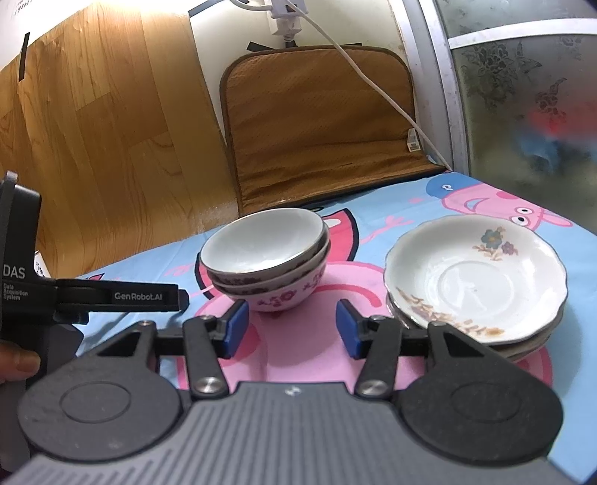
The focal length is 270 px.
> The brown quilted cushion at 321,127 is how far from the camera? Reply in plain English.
The brown quilted cushion at 321,127 is at a depth of 46.6 cm.
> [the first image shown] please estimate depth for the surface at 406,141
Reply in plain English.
The range from the camera to the surface at 406,141 is 50.6 cm.
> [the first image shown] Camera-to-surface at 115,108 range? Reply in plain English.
The z-distance from the camera to the surface at 115,108 is 39.7 cm.
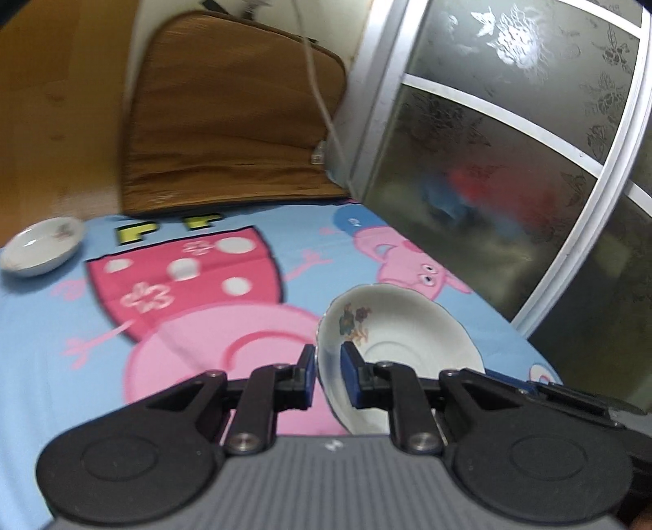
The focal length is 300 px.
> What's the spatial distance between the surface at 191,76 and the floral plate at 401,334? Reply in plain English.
Between the surface at 191,76 and the floral plate at 401,334, the distance is 40.9 cm.
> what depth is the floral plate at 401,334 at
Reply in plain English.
In camera coordinates, the floral plate at 401,334 has a depth of 18.4 cm.
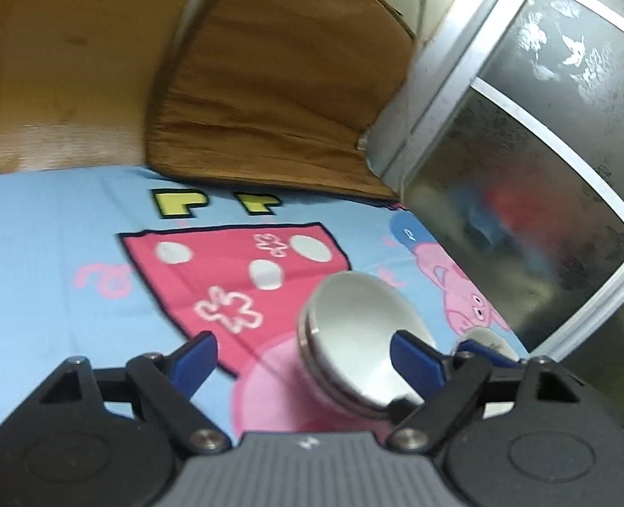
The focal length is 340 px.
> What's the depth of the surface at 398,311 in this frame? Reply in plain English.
Looking through the camera, the surface at 398,311 is about 20.3 cm away.
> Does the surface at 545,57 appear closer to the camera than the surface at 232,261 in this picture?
No
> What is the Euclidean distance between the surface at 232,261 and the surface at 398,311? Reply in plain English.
Straight-line distance, the surface at 232,261 to the surface at 398,311: 12.7 cm.
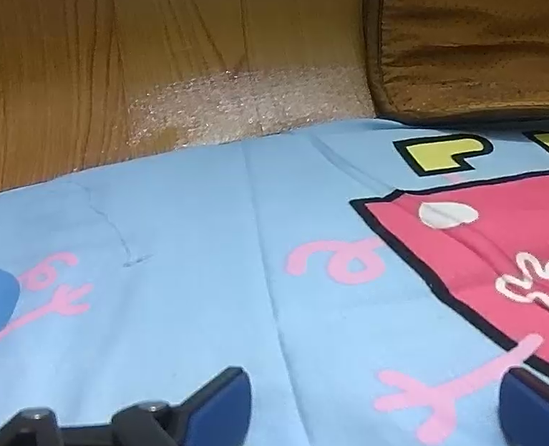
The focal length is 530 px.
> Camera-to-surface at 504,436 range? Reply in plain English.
The z-distance from the camera to the surface at 504,436 is 13.3 cm.
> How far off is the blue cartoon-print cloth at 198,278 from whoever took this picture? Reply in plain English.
The blue cartoon-print cloth at 198,278 is at a depth of 21.3 cm.
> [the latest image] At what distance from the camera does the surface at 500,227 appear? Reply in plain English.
The distance from the camera to the surface at 500,227 is 21.5 cm.
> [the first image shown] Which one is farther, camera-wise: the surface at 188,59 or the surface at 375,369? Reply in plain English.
Between the surface at 375,369 and the surface at 188,59, the one that lies farther from the camera is the surface at 188,59.
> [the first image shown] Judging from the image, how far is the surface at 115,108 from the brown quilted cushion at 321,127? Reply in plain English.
The brown quilted cushion at 321,127 lies at a distance from the surface at 115,108 of about 38.5 cm.
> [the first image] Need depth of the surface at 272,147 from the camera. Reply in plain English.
The surface at 272,147 has a depth from the camera of 46.8 cm.
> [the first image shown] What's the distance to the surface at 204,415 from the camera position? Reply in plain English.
The picture puts the surface at 204,415 at a depth of 4.6 cm.
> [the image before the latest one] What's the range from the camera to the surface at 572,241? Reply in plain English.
From where the picture was taken, the surface at 572,241 is about 43.2 cm away.
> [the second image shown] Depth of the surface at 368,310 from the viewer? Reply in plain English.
From where the picture was taken, the surface at 368,310 is about 18.2 cm away.
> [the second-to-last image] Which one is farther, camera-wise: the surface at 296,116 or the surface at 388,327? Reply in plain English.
Of the surface at 296,116 and the surface at 388,327, the camera is farther from the surface at 296,116.
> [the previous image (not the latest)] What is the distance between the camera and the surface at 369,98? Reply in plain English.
Seen from the camera, the surface at 369,98 lies at a depth of 49.8 cm.
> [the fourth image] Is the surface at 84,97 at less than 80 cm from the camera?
Yes
